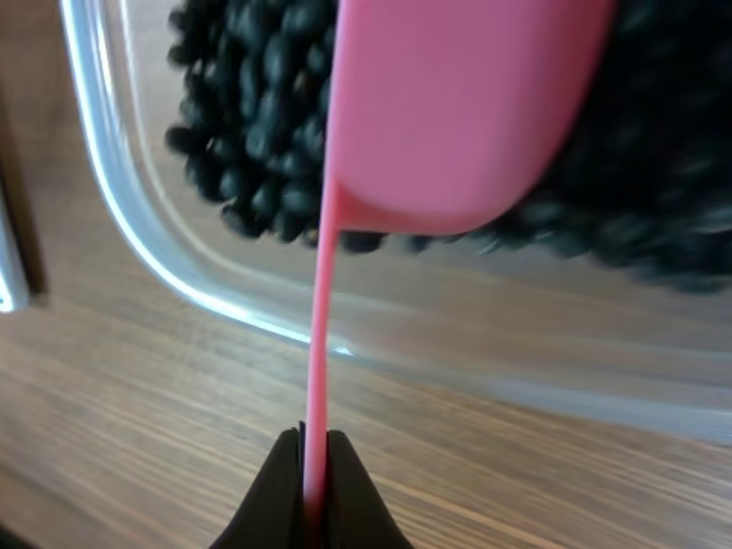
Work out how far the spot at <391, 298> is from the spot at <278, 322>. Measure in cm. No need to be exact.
My estimate is 5 cm.

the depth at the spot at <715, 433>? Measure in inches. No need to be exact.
It's roughly 6 in from the lens.

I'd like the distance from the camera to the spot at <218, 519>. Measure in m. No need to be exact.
It's roughly 0.26 m from the lens.

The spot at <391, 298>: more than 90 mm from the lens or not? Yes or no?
Yes

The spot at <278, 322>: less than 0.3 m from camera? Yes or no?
Yes

